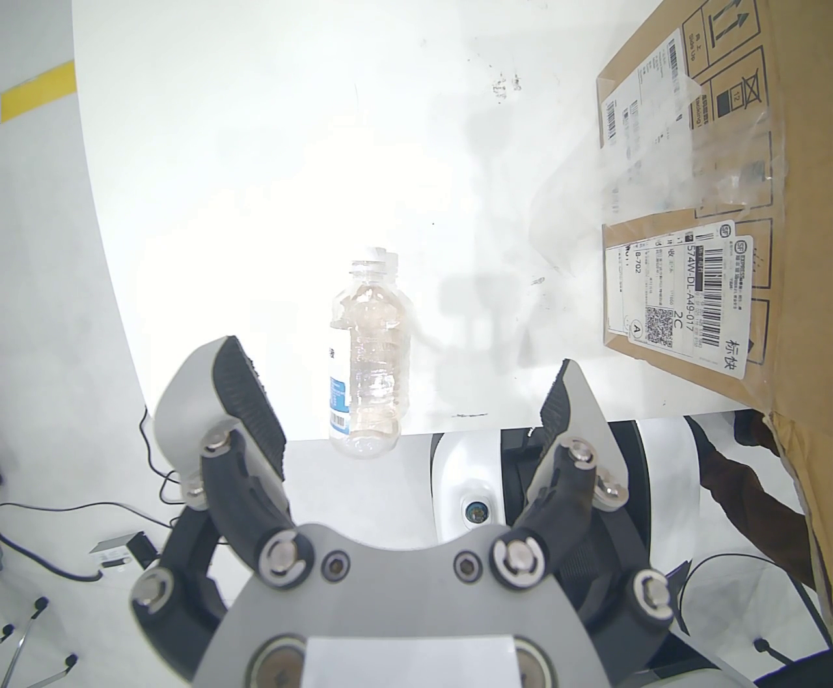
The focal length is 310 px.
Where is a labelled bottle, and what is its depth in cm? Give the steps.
Pixel: (368, 326)
Edges: (369, 248), (369, 457)
Span in pixels = 457 - 248 = 209 px
Real span ≈ 18.8 cm
Depth = focal length · real span / span in pixels = 310 · 18.8 / 209 = 27.9 cm
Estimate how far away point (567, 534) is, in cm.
6.6
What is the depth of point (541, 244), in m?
0.281
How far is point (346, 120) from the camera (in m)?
0.271
